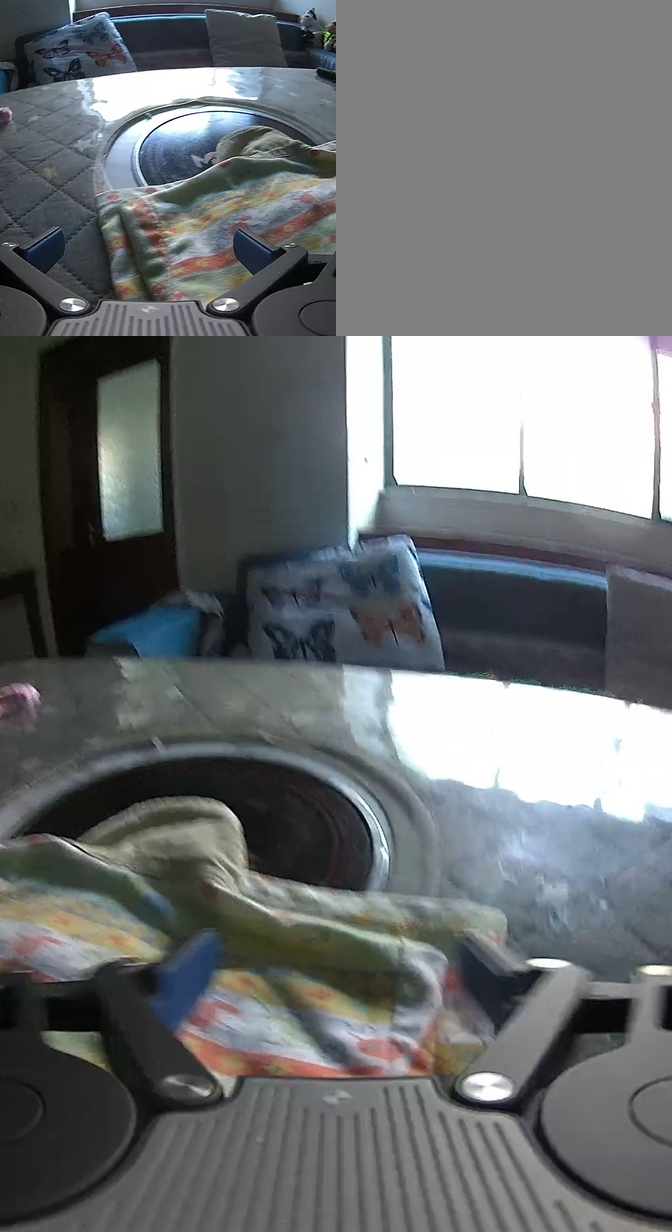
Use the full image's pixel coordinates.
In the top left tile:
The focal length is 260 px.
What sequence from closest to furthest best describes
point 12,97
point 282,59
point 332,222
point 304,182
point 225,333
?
point 225,333 → point 332,222 → point 304,182 → point 12,97 → point 282,59

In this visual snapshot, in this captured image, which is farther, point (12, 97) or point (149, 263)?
point (12, 97)

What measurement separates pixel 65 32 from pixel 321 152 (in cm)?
161.7

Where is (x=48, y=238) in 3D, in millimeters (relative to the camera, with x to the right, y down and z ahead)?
(-57, 34, 113)

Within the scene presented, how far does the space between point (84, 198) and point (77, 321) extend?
18.3 centimetres

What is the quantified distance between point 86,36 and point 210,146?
1464mm

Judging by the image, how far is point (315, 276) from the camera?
8.2cm

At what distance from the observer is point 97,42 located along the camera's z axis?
1431 mm

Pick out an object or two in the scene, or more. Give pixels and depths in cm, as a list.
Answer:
- round dark inset (176, 144): 30.6 cm

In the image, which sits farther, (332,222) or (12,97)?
(12,97)

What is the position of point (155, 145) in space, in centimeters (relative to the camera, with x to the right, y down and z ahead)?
(-1.4, -2.6, 30.4)

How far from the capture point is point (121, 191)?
0.217 meters

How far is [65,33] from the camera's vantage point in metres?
1.388

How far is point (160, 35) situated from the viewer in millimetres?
1660

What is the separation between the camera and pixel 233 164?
0.727 feet

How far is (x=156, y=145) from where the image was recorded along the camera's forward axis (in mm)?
305

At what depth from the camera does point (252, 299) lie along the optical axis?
0.064 metres

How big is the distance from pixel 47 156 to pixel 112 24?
60.49 inches
